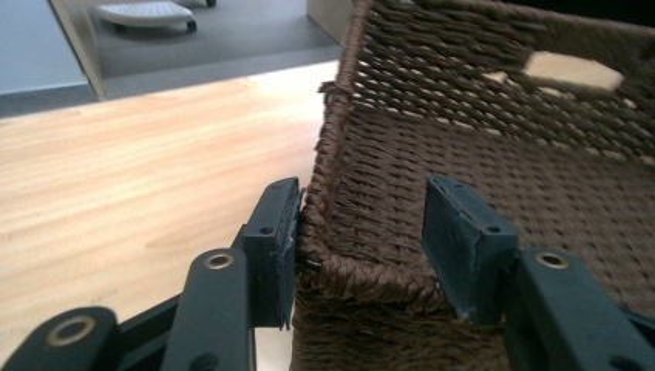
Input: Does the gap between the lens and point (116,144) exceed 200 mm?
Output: yes
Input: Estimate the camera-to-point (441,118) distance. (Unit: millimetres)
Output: 320 mm
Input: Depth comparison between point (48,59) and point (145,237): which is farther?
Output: point (48,59)
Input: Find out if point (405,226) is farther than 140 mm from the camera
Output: yes
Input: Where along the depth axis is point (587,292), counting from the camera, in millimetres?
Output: 57 mm
